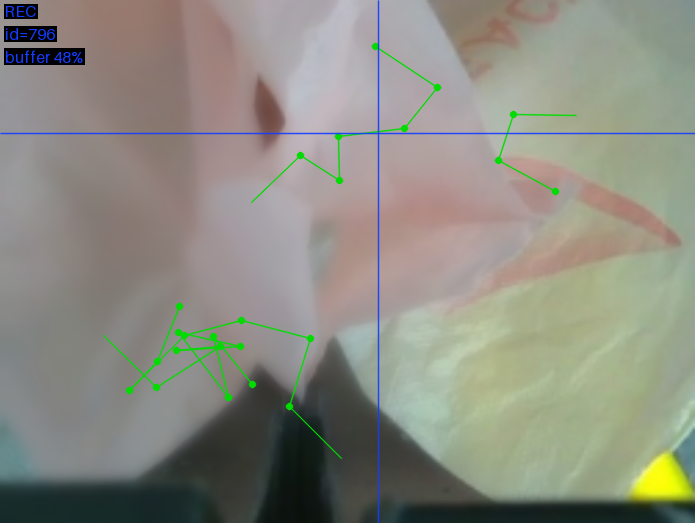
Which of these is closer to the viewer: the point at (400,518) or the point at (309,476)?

the point at (400,518)

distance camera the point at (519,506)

3.4 cm

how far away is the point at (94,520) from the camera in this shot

3.3 cm

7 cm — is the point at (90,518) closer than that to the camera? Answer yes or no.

yes

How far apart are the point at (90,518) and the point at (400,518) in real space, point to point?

1.4 cm

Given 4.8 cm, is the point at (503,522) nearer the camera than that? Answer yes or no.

yes

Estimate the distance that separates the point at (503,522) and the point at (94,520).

1.8 cm

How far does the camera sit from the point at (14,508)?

3.3 cm

